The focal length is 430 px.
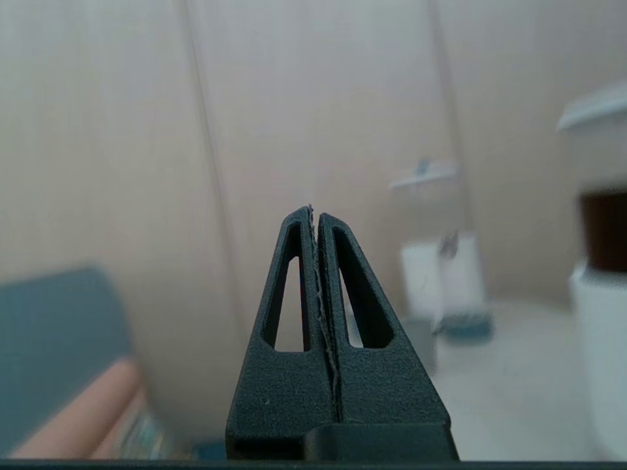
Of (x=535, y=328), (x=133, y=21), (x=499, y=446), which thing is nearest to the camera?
(x=499, y=446)

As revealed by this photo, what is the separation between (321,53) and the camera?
1.56 metres

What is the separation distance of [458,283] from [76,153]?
4.439 feet

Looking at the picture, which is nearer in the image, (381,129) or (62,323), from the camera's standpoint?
(62,323)

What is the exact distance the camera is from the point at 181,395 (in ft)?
5.15

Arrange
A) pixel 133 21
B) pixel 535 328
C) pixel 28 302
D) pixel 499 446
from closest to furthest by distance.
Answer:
pixel 499 446 → pixel 28 302 → pixel 535 328 → pixel 133 21

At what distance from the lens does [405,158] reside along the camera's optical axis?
1.60 meters

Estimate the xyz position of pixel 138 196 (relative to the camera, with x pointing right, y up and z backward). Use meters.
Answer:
(-0.638, 0.142, -1.494)

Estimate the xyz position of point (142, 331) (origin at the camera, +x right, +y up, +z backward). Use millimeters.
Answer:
(-636, -358, -1526)

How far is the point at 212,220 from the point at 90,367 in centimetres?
63.4

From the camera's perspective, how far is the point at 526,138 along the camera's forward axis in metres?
1.63

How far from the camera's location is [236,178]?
1539mm

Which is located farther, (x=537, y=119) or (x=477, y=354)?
(x=537, y=119)

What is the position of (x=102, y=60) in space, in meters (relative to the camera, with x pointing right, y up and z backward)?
(-0.761, 0.635, -1.466)

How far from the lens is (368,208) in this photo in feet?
5.23

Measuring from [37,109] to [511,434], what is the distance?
168.6 cm

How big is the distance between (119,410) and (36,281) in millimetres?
435

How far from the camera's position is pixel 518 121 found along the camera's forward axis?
5.343ft

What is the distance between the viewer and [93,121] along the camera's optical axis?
4.820ft

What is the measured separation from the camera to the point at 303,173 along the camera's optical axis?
156.4 cm

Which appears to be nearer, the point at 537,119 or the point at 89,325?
the point at 89,325

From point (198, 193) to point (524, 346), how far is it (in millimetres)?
1115

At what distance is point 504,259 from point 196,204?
1.16 metres
